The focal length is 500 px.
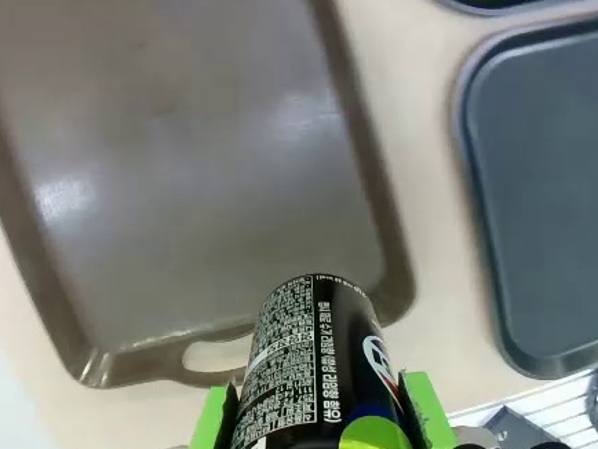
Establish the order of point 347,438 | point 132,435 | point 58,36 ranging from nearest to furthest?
point 347,438, point 58,36, point 132,435

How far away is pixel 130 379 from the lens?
37.0cm

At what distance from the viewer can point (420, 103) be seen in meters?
0.33

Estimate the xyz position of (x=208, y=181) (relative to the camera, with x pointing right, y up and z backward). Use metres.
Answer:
(-0.060, 0.030, -0.331)

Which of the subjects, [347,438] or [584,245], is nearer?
[347,438]

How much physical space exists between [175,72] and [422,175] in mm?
180

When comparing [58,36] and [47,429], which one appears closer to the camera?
[58,36]

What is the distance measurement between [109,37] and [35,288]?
19.8cm

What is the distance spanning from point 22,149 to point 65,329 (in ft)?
0.48

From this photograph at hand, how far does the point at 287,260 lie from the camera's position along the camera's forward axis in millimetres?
347

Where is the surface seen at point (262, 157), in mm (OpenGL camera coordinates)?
(-24, 45, -330)

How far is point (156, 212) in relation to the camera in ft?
1.10

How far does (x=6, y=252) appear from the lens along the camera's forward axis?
0.34 m

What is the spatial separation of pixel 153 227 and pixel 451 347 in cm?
24.3

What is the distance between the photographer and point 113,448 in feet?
1.27

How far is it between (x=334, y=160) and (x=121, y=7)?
0.18 meters

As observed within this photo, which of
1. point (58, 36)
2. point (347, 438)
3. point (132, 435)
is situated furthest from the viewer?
point (132, 435)

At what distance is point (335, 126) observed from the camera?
1.080ft

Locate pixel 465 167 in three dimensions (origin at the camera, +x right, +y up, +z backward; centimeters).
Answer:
(11.7, 4.1, -33.7)

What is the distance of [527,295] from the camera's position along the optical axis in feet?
1.20

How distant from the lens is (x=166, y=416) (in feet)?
1.24

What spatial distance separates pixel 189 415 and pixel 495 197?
0.958 ft
